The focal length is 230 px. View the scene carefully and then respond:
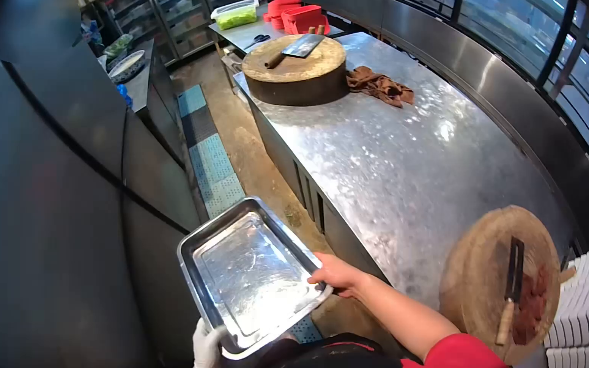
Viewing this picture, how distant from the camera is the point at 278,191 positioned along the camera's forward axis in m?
1.488

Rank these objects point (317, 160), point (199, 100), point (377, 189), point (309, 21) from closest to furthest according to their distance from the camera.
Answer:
1. point (377, 189)
2. point (317, 160)
3. point (309, 21)
4. point (199, 100)

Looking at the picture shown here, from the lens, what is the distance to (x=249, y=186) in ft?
5.019

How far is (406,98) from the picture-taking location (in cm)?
75.8

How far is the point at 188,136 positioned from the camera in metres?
1.859

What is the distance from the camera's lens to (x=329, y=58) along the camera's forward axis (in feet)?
2.491

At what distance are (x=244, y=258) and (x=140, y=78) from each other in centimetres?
146.8

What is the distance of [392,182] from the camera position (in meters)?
0.611

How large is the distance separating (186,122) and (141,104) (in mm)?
991

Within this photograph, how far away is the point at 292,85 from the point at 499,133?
82.4 cm

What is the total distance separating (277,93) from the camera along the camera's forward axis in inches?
30.32

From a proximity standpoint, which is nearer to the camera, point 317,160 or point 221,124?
point 317,160

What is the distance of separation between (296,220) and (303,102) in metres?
0.774

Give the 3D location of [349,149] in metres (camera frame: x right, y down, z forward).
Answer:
(0.163, -0.105, 0.679)

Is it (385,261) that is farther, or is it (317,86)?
(317,86)

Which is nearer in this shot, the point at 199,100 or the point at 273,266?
the point at 273,266

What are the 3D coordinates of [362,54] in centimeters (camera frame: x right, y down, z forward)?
(30.8, -61.3, 94.2)

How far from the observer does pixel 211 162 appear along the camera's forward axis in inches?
66.17

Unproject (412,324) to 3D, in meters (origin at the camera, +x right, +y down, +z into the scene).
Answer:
(0.193, 0.229, 0.295)

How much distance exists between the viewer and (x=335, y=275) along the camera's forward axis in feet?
1.223

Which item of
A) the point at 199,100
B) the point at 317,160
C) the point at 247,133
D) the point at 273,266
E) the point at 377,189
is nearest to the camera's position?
the point at 273,266

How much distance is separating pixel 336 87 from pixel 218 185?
1.108m

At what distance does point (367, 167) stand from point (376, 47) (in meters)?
0.707
